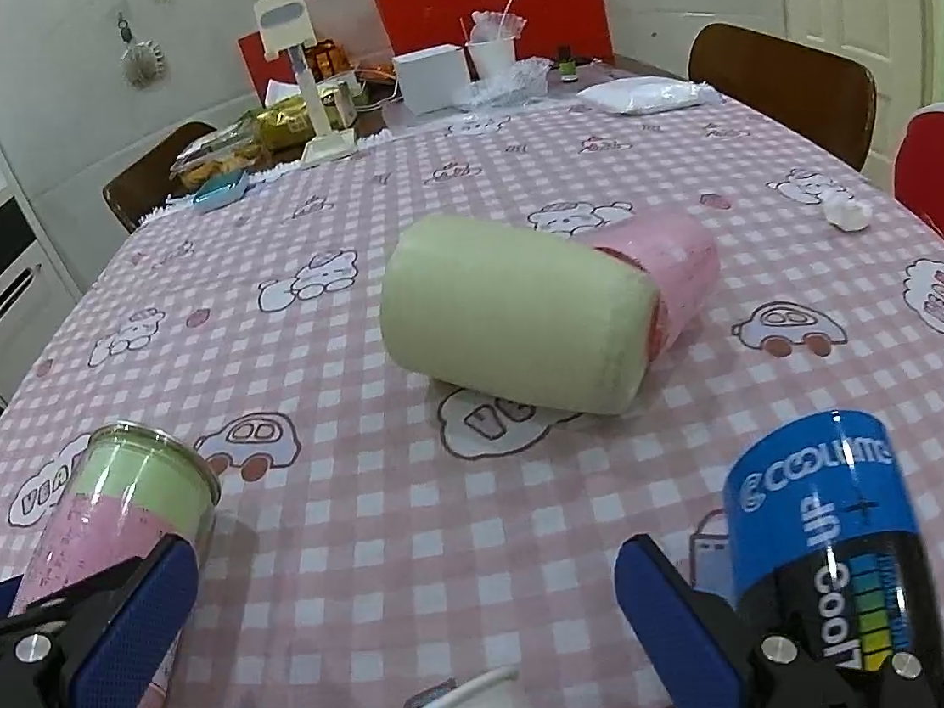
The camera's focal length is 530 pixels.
### Suppose the robot is aiming for the pale green cylinder at [526, 316] but is positioned above the dark can at [823, 538] by mistake. To fix this, should it move right or left?
left

### Should a gripper that must stay clear of the dark can at [823, 538] avoid moving right from the pale green cylinder at [526, 316], as seen by the camera?
yes

